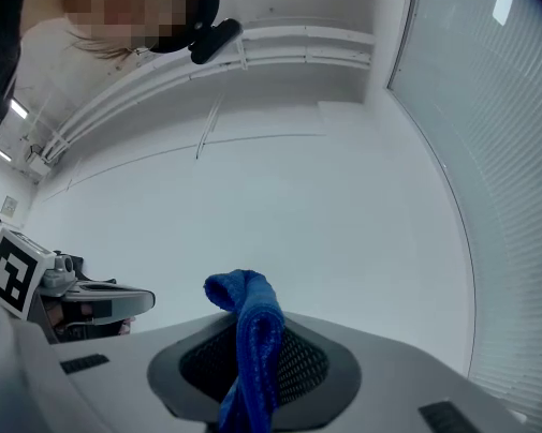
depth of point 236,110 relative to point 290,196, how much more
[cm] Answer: 44.7cm
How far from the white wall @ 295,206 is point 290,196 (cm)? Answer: 6.6cm
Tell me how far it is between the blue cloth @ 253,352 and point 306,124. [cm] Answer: 134.1cm
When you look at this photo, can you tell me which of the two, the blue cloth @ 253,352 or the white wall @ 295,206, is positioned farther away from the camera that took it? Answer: the white wall
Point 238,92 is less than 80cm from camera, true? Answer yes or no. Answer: no
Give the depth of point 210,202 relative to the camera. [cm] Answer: 91.9cm
